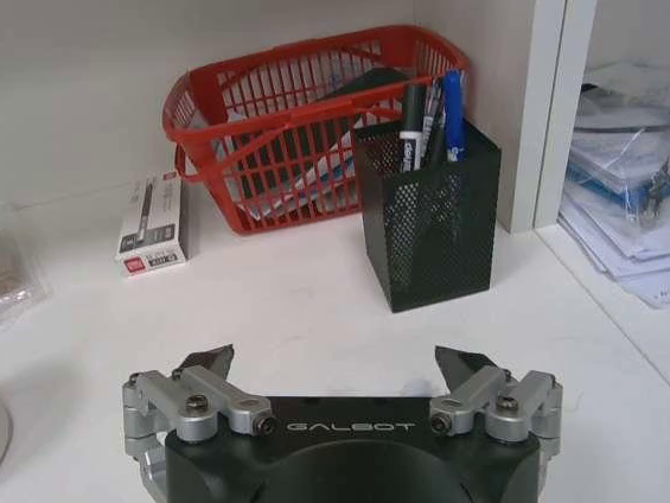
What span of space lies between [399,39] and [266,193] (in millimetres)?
224

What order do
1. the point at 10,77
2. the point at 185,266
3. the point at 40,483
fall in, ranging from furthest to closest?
the point at 10,77, the point at 185,266, the point at 40,483

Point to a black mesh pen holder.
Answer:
[432,221]

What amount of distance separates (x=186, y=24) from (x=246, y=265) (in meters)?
0.258

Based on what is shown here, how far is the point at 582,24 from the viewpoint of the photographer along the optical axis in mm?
283

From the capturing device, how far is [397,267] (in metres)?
0.304

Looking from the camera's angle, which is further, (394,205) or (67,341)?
(67,341)

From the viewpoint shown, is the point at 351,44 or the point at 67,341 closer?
the point at 67,341

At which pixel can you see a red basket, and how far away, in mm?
(293, 116), 333 mm

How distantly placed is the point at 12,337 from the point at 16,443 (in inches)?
4.39

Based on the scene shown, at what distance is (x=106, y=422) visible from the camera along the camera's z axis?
0.291 metres

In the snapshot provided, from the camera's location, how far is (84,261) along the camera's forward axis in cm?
43.5

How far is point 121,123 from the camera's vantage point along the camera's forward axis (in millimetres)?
504

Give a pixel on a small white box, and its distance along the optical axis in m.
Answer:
(152, 223), 0.427 m

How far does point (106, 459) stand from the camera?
27.1 cm

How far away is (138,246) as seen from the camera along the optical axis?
40.2 cm

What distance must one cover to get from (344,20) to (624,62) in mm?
341

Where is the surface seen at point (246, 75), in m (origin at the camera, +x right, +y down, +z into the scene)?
(-0.094, -0.187, 0.486)

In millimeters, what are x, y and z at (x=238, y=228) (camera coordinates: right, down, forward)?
(-88, -21, 421)

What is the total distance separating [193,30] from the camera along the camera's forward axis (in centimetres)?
46.1
